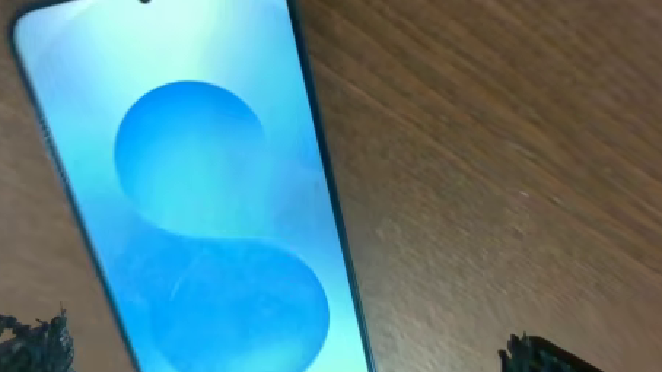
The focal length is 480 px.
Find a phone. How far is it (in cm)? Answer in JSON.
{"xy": [165, 60], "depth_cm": 13.5}
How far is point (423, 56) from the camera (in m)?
0.15
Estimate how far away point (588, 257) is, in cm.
17.5
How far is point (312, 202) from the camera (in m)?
0.15
